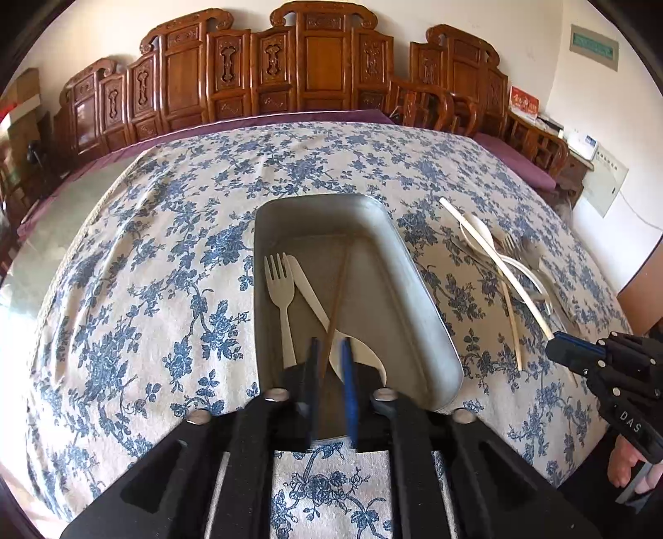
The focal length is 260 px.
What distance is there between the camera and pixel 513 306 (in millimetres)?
236

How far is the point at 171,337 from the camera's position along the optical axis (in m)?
0.195

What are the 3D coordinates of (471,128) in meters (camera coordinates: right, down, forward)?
(0.496, -0.544, 0.680)

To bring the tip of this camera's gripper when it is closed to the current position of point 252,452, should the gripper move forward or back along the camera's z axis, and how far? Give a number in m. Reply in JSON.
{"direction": "back", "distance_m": 0.077}

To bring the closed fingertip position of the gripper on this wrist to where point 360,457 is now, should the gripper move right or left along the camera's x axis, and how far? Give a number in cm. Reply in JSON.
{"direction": "right", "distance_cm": 2.1}

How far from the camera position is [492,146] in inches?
36.57

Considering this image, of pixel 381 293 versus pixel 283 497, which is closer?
pixel 283 497

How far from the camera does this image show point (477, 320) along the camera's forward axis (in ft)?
0.733

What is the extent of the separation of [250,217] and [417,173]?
0.982 feet

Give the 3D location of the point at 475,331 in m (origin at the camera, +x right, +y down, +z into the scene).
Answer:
(0.140, 0.047, 0.216)

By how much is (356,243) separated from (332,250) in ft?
0.093

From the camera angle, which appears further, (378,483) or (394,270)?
(394,270)

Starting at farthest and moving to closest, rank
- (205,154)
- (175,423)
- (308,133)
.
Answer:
(308,133)
(205,154)
(175,423)

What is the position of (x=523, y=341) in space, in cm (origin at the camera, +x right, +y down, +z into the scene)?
(20.3, 6.3, 20.7)

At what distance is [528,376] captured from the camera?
0.183 meters

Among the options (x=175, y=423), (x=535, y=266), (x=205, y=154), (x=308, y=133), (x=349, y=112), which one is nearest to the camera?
(x=175, y=423)

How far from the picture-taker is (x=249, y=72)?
2.829 ft

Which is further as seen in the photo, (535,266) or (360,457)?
(535,266)

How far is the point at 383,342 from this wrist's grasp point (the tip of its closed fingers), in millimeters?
90

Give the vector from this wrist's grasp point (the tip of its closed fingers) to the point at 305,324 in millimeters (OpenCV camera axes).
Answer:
(-22, 1, 81)

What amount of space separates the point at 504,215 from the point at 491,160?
315 mm

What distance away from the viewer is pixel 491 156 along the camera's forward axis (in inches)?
21.98

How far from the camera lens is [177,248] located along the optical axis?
0.869 feet

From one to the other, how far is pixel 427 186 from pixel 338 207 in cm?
21.0

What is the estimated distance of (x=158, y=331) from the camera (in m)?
0.198

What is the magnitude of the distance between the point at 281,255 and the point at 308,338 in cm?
9.5
